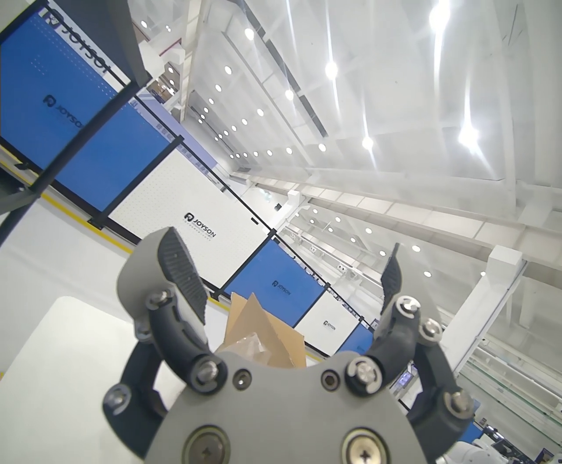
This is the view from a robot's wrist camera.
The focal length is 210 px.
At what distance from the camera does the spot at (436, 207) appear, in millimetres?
roughly 8469 mm
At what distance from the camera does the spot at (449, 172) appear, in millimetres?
roughly 7287 mm
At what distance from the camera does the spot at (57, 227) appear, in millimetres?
roughly 1490 mm
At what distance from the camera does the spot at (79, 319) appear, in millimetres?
roughly 397 mm
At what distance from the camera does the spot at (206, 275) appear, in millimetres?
roughly 2586 mm
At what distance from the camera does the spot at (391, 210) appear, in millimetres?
roughly 9303 mm
